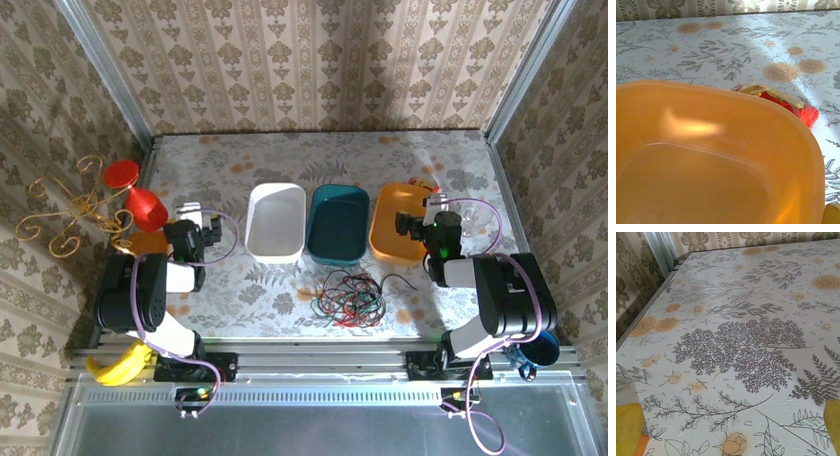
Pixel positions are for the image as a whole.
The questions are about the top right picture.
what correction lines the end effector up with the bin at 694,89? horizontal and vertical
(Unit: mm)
You point straight at the bin at 694,89 after moving 10 mm left and 30 mm up.
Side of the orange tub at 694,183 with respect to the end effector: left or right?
To reach the orange tub at 694,183, the hand has to go left.
